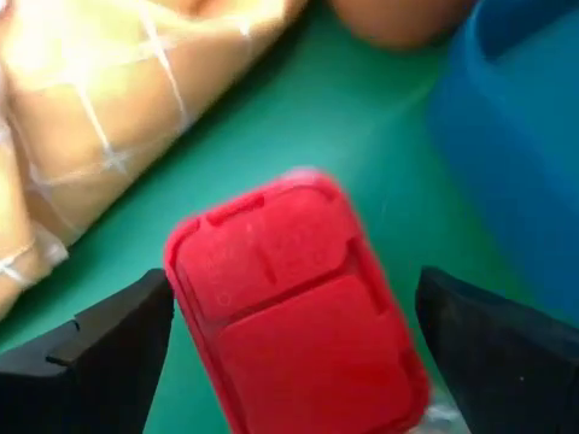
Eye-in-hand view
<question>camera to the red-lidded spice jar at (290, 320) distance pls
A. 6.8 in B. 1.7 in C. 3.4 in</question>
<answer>C</answer>
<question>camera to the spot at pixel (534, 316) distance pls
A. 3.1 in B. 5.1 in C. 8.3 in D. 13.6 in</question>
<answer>A</answer>
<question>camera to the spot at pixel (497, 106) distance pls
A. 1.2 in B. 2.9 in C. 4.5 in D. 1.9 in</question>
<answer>C</answer>
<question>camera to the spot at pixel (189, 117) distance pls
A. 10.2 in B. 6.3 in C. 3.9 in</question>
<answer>B</answer>
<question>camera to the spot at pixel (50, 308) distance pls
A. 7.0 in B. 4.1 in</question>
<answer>A</answer>
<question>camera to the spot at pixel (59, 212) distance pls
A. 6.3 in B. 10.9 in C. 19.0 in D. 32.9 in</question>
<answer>A</answer>
